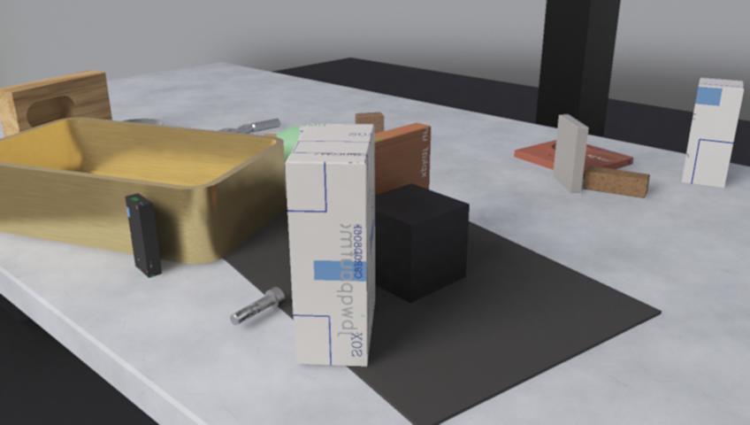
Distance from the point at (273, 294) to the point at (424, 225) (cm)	11
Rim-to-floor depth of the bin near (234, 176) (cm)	5
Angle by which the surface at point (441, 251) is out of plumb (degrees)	0
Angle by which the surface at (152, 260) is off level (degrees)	90
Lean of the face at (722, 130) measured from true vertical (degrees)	0
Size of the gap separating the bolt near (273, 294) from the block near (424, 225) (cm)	6
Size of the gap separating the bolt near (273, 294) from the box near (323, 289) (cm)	2
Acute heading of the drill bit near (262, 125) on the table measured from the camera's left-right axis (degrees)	40
